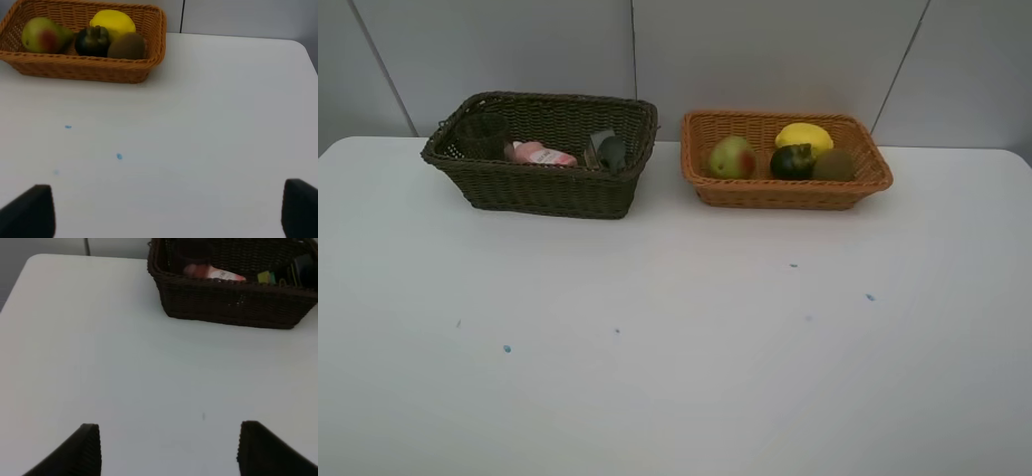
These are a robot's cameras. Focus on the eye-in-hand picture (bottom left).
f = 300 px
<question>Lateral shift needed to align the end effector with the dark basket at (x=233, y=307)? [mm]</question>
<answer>117 mm right to line up with the dark basket at (x=233, y=307).</answer>
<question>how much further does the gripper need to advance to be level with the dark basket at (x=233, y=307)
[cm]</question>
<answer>39.1 cm in the pointing direction.</answer>
